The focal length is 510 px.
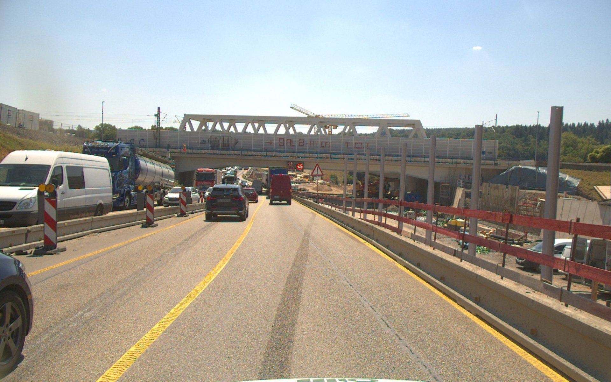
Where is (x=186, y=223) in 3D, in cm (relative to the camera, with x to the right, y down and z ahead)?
(-520, 141, 2146)

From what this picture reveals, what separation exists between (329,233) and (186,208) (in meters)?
10.7

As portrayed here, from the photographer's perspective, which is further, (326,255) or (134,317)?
(326,255)

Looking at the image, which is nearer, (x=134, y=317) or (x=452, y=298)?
(x=134, y=317)

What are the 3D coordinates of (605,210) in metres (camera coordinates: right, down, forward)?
(25.12, 1.82, 43.74)

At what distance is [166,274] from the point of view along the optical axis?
8.93 metres

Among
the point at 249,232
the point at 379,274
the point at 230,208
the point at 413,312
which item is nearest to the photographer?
the point at 413,312

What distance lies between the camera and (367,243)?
14605 millimetres

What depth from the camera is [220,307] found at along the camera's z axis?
21.2 feet

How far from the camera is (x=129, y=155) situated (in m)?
31.7

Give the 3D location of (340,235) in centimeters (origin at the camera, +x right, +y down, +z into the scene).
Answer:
(97, 149, 1690)

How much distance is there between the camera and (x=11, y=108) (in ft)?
215

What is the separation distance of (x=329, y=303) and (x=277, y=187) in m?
39.3

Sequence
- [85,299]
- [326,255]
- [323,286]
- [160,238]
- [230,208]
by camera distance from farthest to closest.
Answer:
[230,208] → [160,238] → [326,255] → [323,286] → [85,299]

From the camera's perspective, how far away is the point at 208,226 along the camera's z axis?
65.5ft

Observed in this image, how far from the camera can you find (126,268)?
9550 millimetres

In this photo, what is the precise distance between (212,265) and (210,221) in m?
13.1

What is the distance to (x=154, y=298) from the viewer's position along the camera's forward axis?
7.08m

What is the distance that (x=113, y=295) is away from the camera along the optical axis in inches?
285

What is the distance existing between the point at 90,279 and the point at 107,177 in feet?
44.6

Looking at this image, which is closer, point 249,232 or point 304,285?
point 304,285

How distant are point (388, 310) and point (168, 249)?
7405 millimetres

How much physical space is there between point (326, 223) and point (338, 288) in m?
14.6
